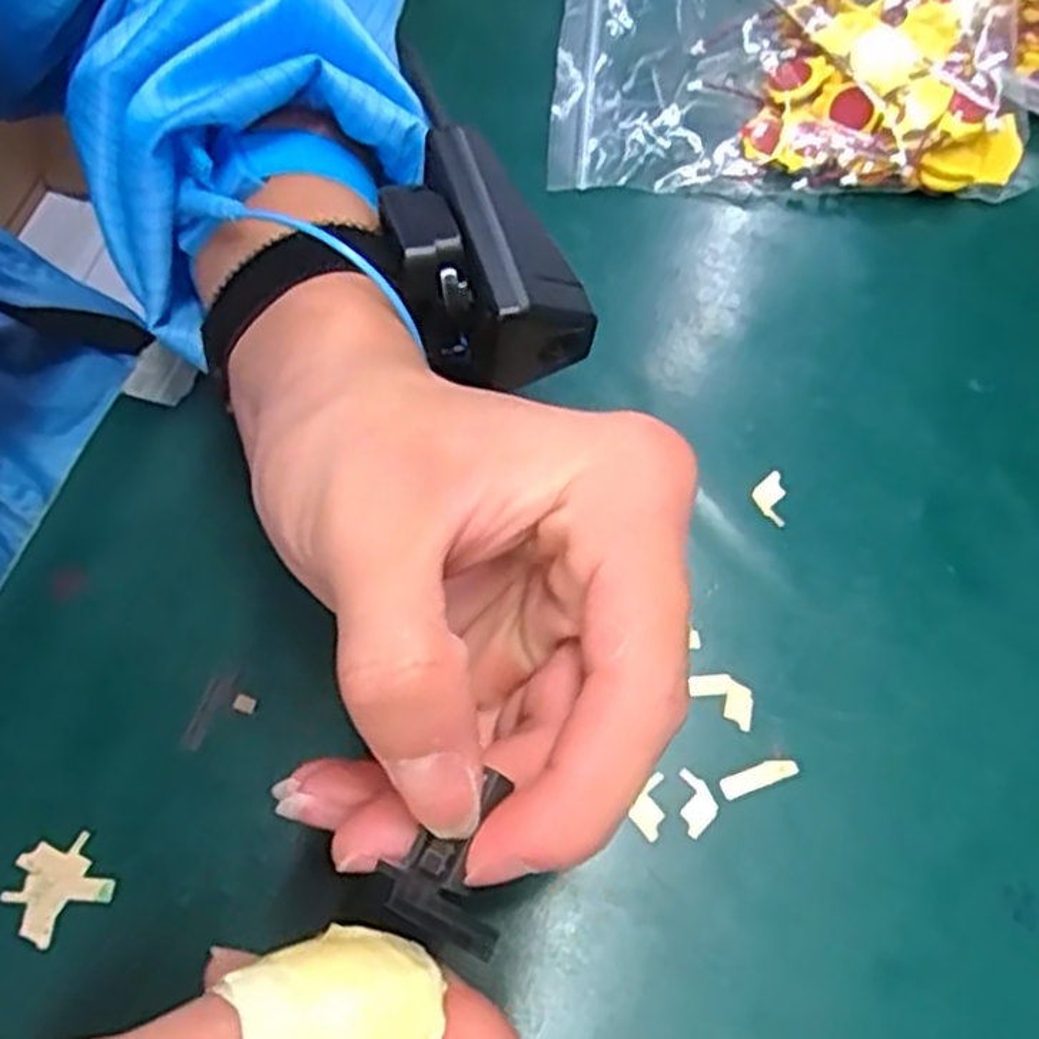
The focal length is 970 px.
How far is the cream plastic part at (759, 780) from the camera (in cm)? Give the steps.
Endpoints: (721, 792), (795, 762)
Physical size: about 2.2 cm
Size in the image = sqrt((795 - 721)^2 + (792 - 762)^2) = 80 px
Distance = focal length * physical size / size in the image = 970 * 2.2 / 80 = 26.7 cm
